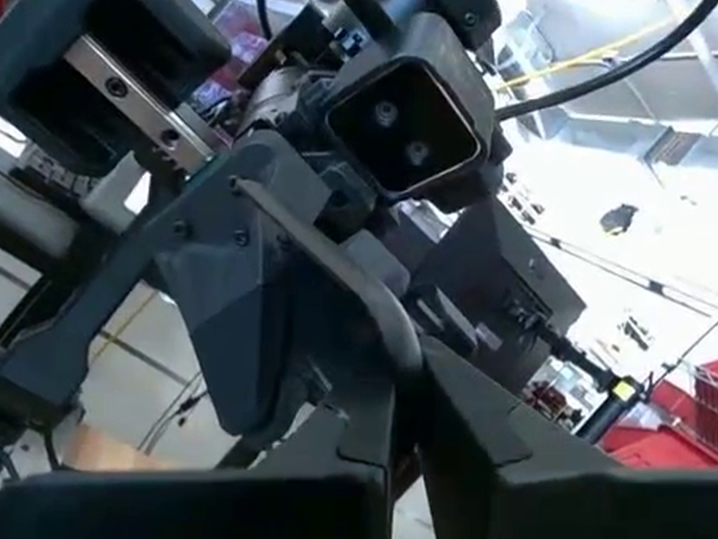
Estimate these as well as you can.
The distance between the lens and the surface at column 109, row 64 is 15.5 cm.
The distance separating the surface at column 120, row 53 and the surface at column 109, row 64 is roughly 0.7 cm.
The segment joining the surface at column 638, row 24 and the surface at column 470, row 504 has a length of 411.8 cm.
